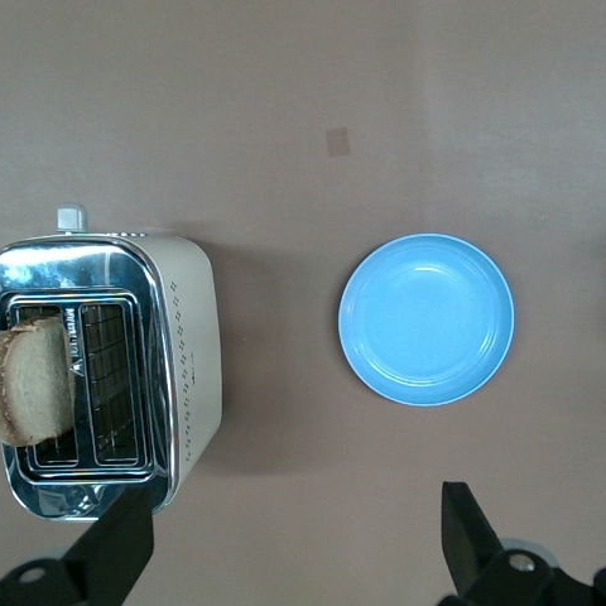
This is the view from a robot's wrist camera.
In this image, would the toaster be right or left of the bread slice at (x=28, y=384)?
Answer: right
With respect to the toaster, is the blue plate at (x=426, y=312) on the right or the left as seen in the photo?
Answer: right
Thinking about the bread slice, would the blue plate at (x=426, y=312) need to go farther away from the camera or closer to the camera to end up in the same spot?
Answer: closer
